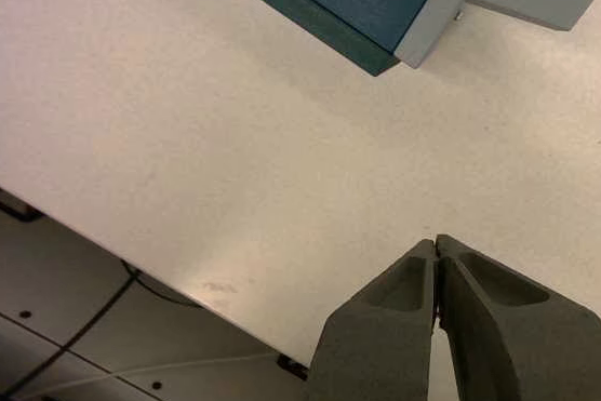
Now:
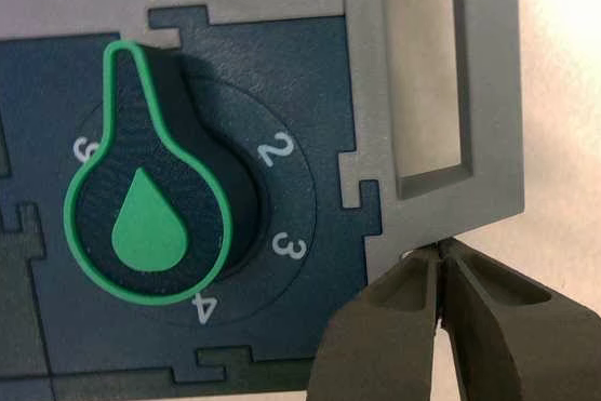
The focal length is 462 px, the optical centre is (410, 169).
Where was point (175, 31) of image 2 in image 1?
out of view
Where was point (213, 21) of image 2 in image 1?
out of view
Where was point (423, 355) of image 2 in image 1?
on the gripper
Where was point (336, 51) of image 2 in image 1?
out of view
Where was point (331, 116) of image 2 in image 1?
out of view
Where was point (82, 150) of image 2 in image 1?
out of view
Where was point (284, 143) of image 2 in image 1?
out of view
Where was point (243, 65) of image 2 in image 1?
out of view
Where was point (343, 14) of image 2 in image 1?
out of view
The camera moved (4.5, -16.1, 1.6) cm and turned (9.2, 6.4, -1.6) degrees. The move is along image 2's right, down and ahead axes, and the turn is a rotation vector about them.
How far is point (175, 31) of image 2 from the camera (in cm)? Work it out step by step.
In image 1: out of view, so can't triangulate
Estimated depth ≈ 12.1 cm
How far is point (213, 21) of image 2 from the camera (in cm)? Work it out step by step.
In image 1: out of view, so can't triangulate
Estimated depth ≈ 12.0 cm
